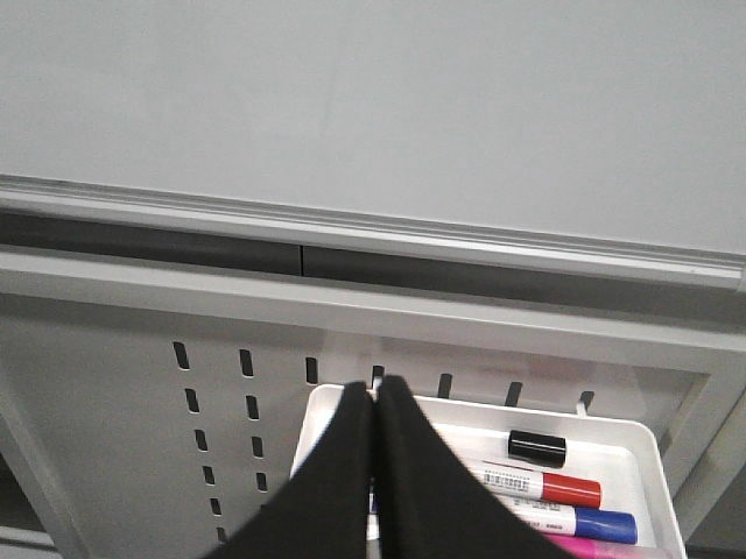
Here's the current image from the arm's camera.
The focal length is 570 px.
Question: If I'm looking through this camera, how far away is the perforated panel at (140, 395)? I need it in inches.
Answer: 15.0 inches

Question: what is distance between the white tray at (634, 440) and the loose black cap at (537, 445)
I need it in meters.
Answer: 0.057 meters

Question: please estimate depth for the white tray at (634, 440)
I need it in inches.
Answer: 13.5 inches

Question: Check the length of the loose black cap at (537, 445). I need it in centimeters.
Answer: 3.4 centimeters

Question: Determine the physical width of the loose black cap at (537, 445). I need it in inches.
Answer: 0.7 inches

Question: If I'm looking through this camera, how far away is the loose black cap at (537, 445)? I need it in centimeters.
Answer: 34.2 centimeters

